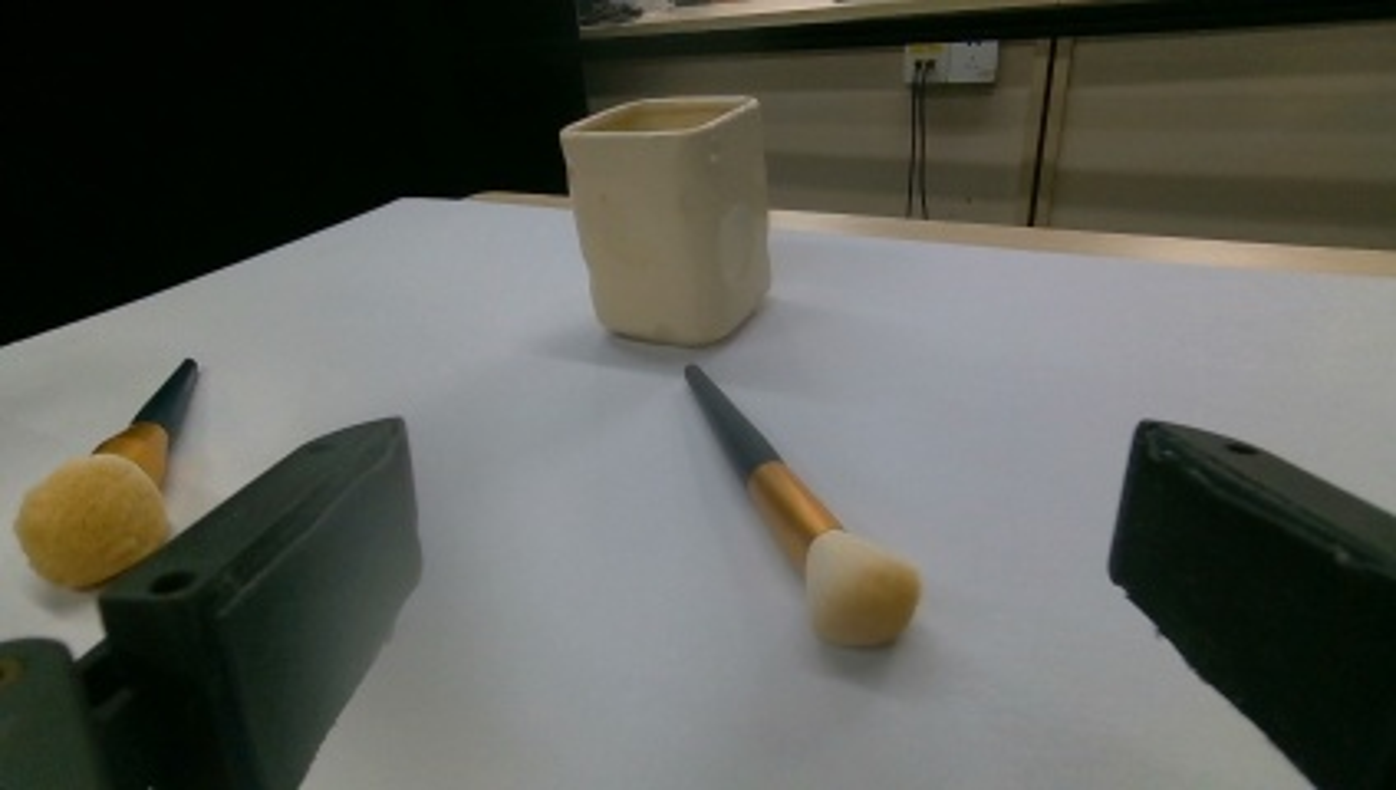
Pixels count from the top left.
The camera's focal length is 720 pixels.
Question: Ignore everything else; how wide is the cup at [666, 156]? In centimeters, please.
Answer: 9.5

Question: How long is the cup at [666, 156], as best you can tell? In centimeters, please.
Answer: 13.5

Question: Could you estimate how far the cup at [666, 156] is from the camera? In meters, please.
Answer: 0.312

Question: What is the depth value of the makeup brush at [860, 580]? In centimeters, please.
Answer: 19.0

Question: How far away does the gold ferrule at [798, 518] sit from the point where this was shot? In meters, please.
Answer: 0.227

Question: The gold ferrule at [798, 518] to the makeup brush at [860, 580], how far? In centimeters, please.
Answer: 4.0

